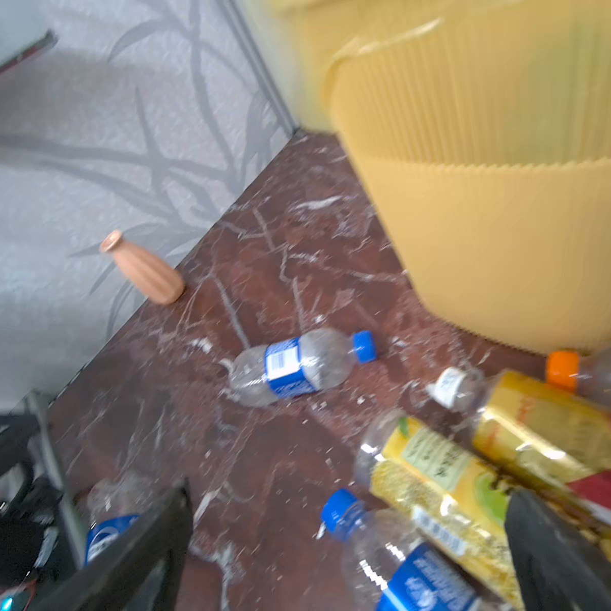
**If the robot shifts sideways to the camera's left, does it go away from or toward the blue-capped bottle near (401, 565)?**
Away from.

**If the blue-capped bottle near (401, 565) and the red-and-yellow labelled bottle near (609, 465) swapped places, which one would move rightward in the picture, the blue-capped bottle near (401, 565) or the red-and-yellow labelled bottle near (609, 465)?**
The blue-capped bottle.

